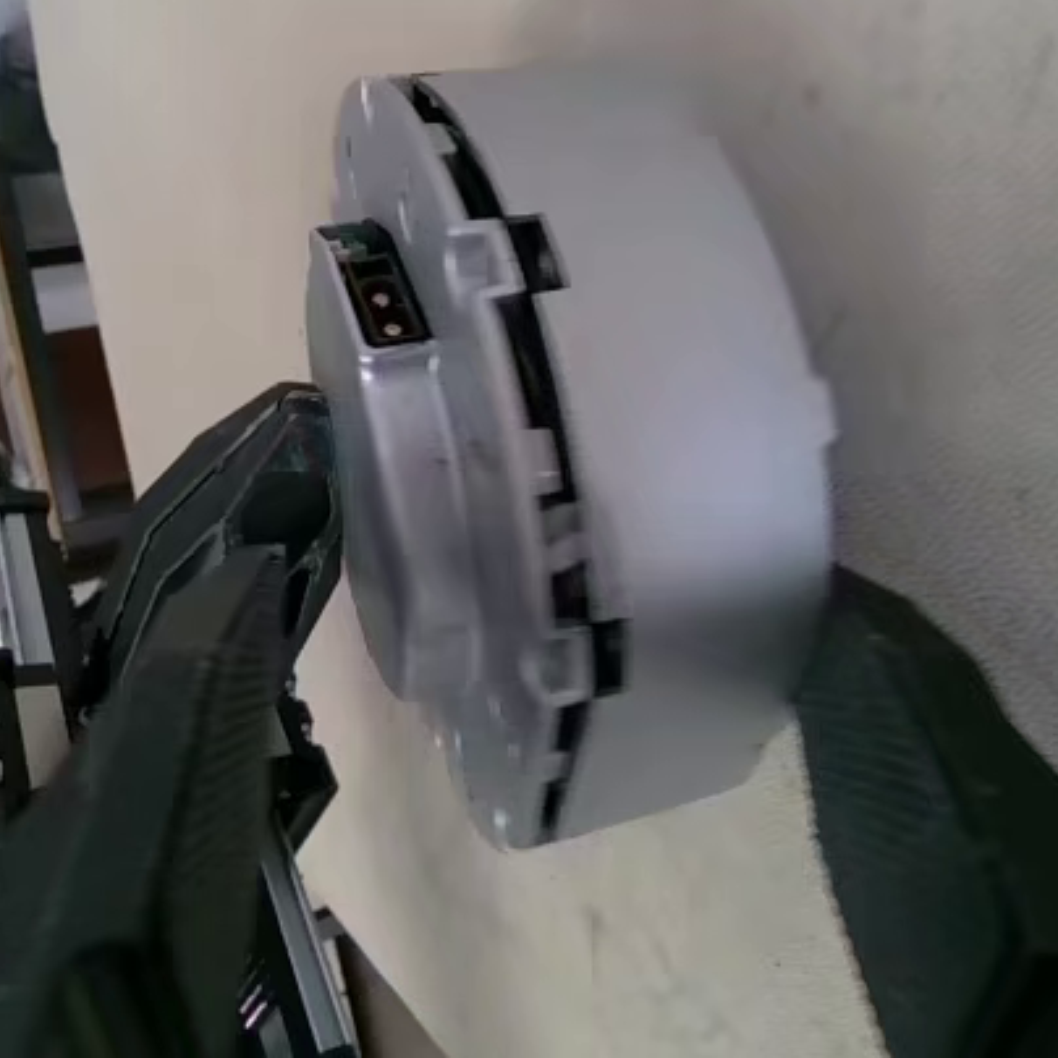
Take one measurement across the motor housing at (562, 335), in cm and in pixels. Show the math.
Actual span ≈ 7.4 cm
Endpoints: (516, 75), (647, 812)
Span in the image = sqrt((647 - 516)^2 + (812 - 75)^2) = 749 px
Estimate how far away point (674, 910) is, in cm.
17.2
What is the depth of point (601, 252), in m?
0.089
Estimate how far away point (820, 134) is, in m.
0.111
